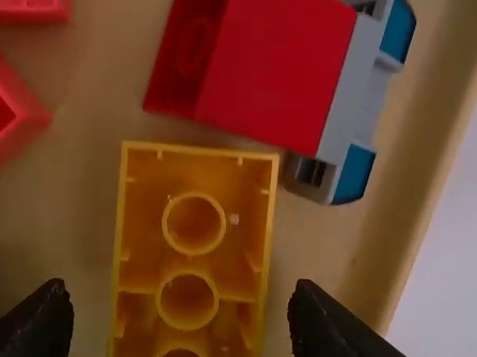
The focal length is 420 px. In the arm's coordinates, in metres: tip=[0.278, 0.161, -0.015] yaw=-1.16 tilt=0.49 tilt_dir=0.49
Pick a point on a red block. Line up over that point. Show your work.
Red block: pixel (274, 64)
Where the gripper would land: (178, 303)
Offset right in the picture ≈ 0.020 m
Offset up in the picture ≈ 0.051 m
Picture right, in the arm's axes = (cos(yaw), sin(yaw)) = (cos(-1.16), sin(-1.16)) = (0.399, -0.917)
Picture up, in the arm's axes = (-sin(yaw), cos(yaw)) = (0.917, 0.399)
Move = offset right × picture right + offset up × picture up = 0.020 × (0.399, -0.917) + 0.051 × (0.917, 0.399) = (0.055, 0.002) m
Goal = tip + move = (0.278, 0.161) + (0.055, 0.002) = (0.333, 0.163) m
Length of the move = √(0.055² + 0.002²) = 0.055 m
Lined up before moving (within 0.02 m)? 0.055 ≥ 0.02, so no
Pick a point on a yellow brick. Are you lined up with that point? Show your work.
Yellow brick: pixel (194, 260)
Where the gripper would land: (178, 303)
Offset right in the picture ≈ 0.004 m
Offset up in the picture ≈ 0.011 m
Picture right, in the arm's axes = (cos(yaw), sin(yaw)) = (cos(-1.16), sin(-1.16)) = (0.399, -0.917)
Picture up, in the arm's axes = (-sin(yaw), cos(yaw)) = (0.917, 0.399)
Move = offset right × picture right + offset up × picture up = 0.004 × (0.399, -0.917) + 0.011 × (0.917, 0.399) = (0.012, 0.001) m
Goal = tip + move = (0.278, 0.161) + (0.012, 0.001) = (0.290, 0.162) m
Length of the move = √(0.012² + 0.001²) = 0.012 m
Lined up (within 0.02 m)? 0.012 < 0.02, so yes
